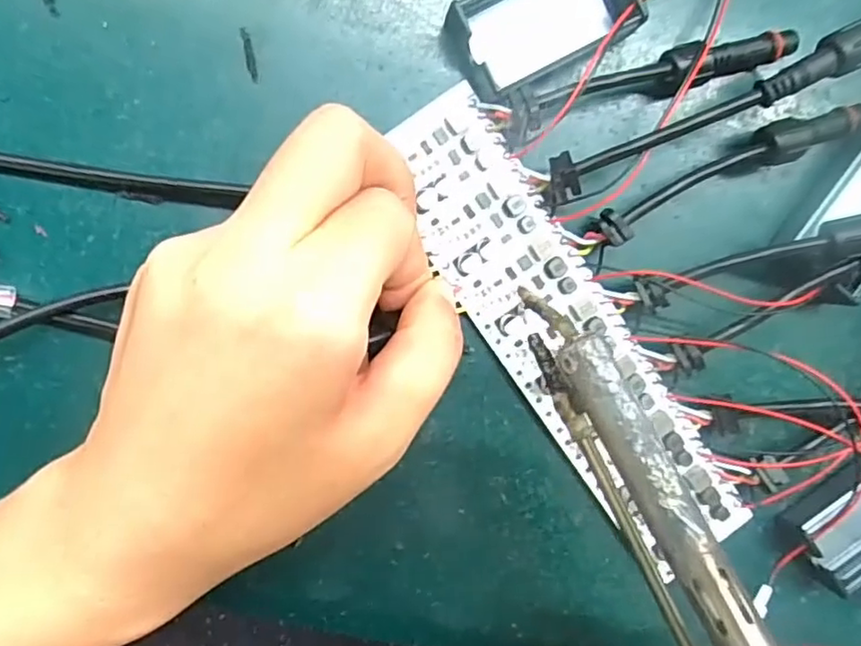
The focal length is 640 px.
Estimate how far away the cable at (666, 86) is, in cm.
20.0
